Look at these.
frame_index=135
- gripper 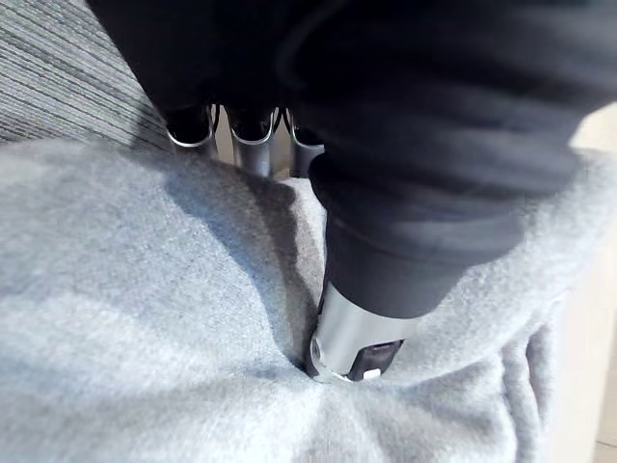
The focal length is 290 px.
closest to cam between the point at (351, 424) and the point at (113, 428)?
point at (113, 428)
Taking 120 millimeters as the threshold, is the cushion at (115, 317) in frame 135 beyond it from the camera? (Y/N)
N
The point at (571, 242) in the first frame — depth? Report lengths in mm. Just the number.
71
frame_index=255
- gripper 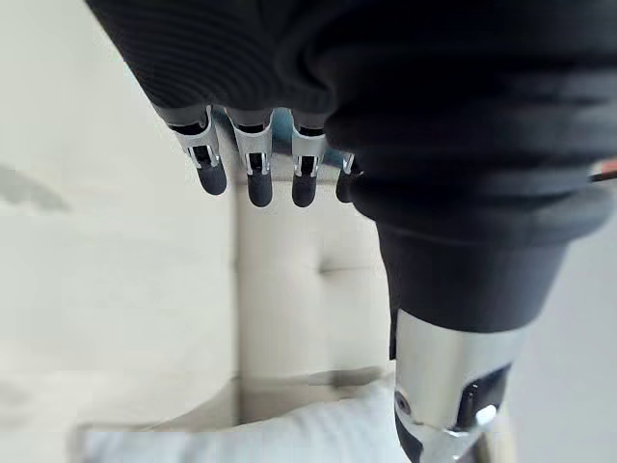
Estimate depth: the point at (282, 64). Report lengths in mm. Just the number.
61
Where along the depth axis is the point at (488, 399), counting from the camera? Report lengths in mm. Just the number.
73
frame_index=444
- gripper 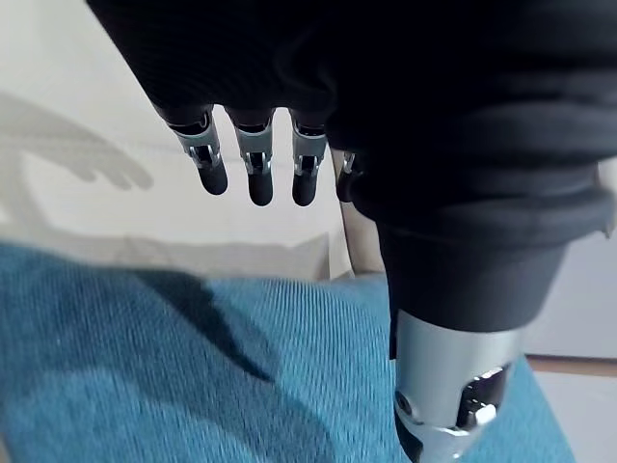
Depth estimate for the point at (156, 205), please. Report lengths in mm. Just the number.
250
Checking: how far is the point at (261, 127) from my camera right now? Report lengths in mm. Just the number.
135
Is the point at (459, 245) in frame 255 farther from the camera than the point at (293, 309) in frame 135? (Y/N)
N
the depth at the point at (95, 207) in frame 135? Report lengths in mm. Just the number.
68
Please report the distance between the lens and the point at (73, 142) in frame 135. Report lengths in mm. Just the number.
77
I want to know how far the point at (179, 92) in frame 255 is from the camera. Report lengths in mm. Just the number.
80
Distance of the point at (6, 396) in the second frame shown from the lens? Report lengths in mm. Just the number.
169
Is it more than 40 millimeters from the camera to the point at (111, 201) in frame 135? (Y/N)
Y
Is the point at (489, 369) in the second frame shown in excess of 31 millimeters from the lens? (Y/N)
Y
